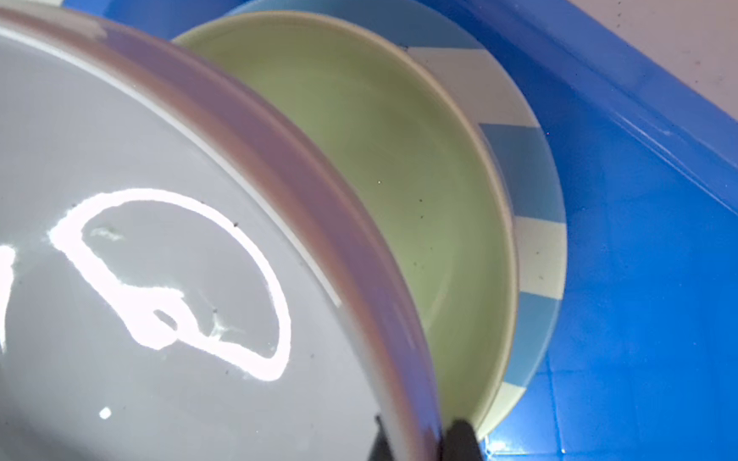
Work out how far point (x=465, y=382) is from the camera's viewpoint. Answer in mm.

~183mm

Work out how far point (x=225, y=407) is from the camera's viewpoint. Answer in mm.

~142mm

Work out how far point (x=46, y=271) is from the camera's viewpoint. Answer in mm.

~135mm

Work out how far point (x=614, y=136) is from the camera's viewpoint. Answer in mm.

~246mm

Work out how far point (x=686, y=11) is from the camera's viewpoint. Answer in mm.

~232mm

